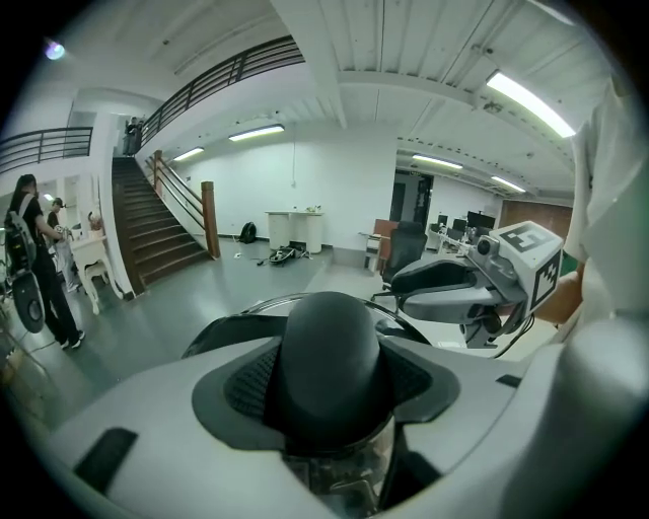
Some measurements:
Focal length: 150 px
Q1. Quick one: depth of the point at 300,131? Use metres.
A1. 2.49 meters.

Q2. depth from camera for the point at 368,180
Use metres.
A2. 2.61 meters.

Q3. How far do you reckon the point at 360,226 is from the point at 321,241? Use metres.
A3. 0.85 meters.

Q4. How far do you reckon the point at 368,180 is from the point at 300,131? Use metres.
A4. 1.71 meters.

Q5. I'd like the distance from the camera to the point at 238,292. Use metres.
A5. 1.53 meters.

Q6. Estimate depth: the point at 360,226. Use metres.
A6. 2.92 meters.

Q7. The point at 188,222 from the point at 192,297, distance? Use metres.
A7. 4.04 meters.

